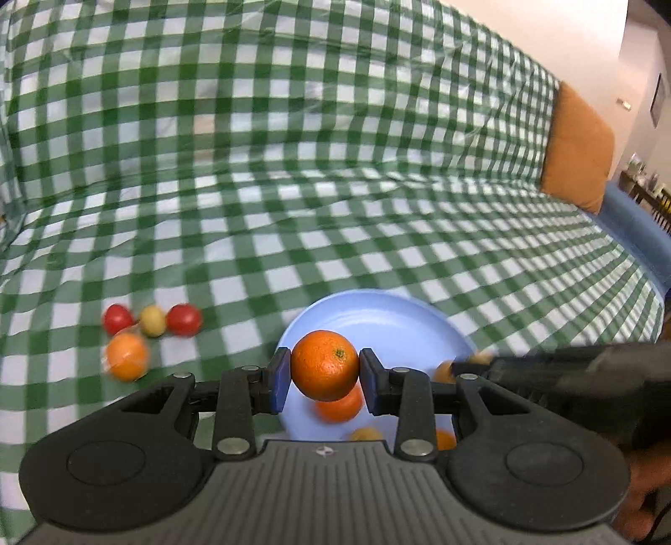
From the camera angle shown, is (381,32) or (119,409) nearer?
(119,409)

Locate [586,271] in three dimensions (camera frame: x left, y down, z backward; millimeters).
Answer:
(-618, -22, -551)

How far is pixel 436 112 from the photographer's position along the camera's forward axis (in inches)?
22.83

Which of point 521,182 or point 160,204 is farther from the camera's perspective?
point 521,182

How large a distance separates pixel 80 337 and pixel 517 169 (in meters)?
1.074

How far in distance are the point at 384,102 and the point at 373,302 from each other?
0.426 metres

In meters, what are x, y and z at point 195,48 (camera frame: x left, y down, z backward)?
(0.196, -0.344, -0.339)

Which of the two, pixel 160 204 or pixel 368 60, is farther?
pixel 368 60

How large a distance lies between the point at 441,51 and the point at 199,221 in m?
0.601

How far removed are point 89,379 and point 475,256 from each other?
522mm

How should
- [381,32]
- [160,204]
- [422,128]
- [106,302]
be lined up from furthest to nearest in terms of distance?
[422,128] → [381,32] → [160,204] → [106,302]

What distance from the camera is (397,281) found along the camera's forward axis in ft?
1.244

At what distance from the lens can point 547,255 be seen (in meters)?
0.543

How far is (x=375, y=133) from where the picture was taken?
56.4 cm

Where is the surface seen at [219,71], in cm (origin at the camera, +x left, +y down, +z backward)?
(16.5, -32.1, -38.1)

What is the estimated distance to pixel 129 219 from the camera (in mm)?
358

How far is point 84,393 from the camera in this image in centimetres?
19.3

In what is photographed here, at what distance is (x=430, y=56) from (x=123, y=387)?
741mm

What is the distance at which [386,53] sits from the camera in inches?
18.70

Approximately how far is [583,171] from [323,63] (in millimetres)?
1044

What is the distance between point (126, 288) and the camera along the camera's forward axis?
281 mm

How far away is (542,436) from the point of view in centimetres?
5.4

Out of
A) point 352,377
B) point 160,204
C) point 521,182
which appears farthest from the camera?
point 521,182
